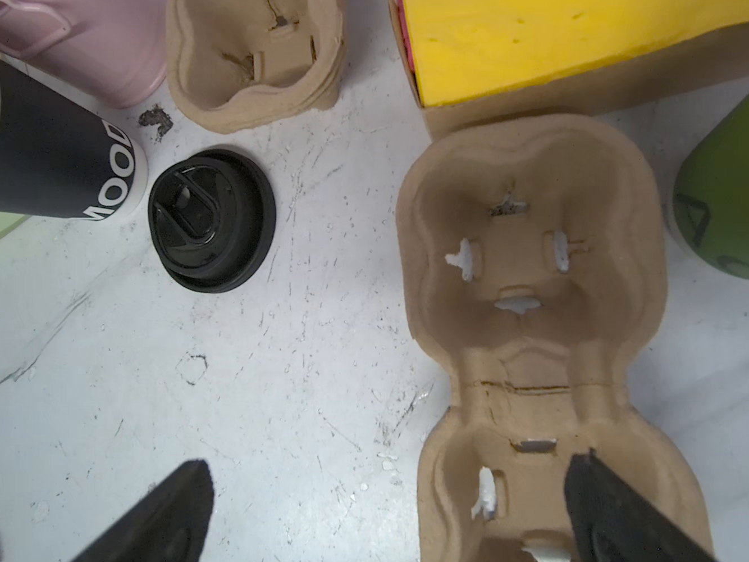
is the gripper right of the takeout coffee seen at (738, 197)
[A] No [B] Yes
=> A
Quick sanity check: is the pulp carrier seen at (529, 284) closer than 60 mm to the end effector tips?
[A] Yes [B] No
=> B
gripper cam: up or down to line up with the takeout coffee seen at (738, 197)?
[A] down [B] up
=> B
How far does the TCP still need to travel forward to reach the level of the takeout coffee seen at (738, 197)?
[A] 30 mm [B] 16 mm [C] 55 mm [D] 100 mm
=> C
